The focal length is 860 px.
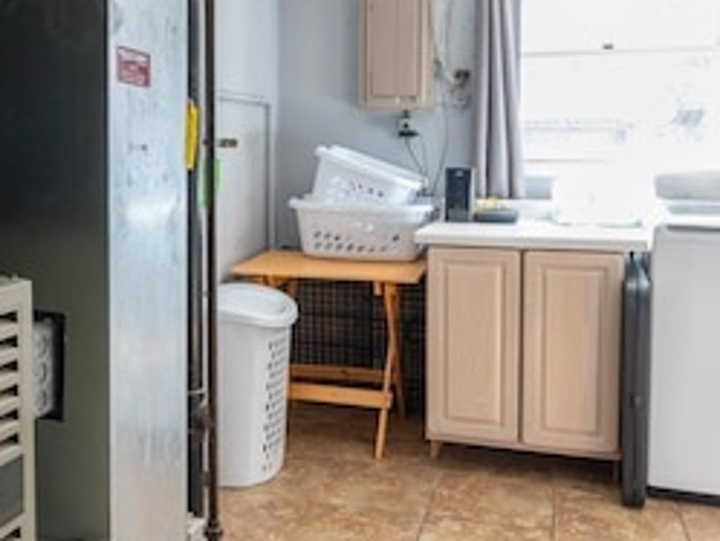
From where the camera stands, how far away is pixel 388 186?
3793mm

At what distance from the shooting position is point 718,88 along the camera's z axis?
401cm

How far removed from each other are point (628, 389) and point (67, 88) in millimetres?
2503

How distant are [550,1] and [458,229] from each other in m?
1.38

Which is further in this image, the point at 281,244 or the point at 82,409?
the point at 281,244

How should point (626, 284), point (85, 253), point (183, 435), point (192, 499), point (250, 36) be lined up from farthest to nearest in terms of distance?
point (250, 36), point (626, 284), point (192, 499), point (183, 435), point (85, 253)

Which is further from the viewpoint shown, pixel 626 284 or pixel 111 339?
pixel 626 284

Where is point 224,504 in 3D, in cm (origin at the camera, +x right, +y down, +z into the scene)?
(-49, 82, 307)

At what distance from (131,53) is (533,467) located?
272 centimetres

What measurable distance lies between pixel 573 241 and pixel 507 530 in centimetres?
105

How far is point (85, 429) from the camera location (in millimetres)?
1266

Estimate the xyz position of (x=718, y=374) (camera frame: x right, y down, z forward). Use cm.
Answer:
(120, 34, 310)

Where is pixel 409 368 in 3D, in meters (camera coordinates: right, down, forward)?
(0.22, 0.46, 4.23)

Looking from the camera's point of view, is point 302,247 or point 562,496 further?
point 302,247

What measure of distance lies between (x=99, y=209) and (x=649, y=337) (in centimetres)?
239

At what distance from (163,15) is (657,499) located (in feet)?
8.68

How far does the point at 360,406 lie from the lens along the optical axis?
391 cm

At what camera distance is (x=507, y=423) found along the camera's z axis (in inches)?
134

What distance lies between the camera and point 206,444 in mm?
2093

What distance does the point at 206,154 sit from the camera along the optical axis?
2.05 metres

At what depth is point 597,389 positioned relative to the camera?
329 centimetres

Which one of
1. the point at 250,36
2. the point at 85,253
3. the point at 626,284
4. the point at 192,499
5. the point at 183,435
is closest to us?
the point at 85,253

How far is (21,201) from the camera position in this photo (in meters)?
1.24
